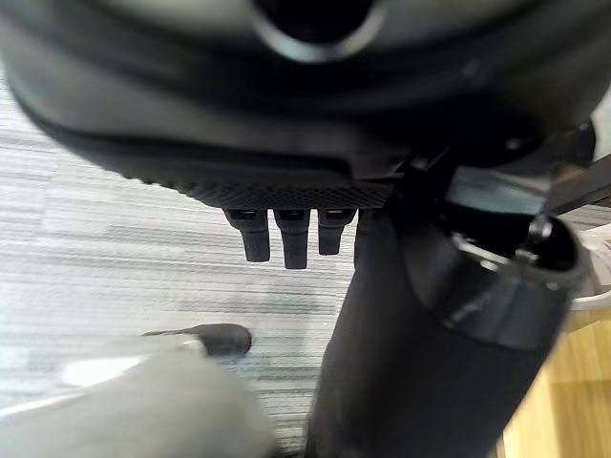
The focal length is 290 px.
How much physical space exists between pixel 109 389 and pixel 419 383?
0.227 meters

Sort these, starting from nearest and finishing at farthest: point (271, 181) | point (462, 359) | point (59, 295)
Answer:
point (462, 359), point (271, 181), point (59, 295)

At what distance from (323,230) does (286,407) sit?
1.611ft

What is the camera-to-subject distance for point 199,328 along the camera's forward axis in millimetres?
499

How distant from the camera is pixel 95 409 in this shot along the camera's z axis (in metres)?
0.181

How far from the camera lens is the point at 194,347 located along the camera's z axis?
12.68 inches

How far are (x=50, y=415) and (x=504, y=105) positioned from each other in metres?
0.273

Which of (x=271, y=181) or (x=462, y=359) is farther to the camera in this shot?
(x=271, y=181)

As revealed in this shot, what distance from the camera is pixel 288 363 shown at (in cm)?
53.4

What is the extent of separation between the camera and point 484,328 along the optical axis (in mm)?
46

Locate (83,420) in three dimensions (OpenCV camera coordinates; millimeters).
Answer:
(-141, 107, 174)

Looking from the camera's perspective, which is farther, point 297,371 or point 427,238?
point 297,371

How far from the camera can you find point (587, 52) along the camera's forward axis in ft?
0.133

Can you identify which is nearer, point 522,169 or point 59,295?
point 522,169

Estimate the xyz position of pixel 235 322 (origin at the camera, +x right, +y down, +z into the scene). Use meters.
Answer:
(-0.151, 0.149, 0.531)

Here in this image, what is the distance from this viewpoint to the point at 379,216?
65mm

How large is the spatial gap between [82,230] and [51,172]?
4.77 inches

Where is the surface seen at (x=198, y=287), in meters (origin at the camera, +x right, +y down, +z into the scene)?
(-0.220, 0.085, 0.532)

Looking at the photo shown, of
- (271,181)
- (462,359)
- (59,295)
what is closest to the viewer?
(462,359)

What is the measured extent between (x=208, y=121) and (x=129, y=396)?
0.719 ft

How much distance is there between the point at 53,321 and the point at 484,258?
65.8 centimetres

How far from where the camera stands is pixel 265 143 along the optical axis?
0.190ft

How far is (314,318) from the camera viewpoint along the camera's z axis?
55.2 centimetres
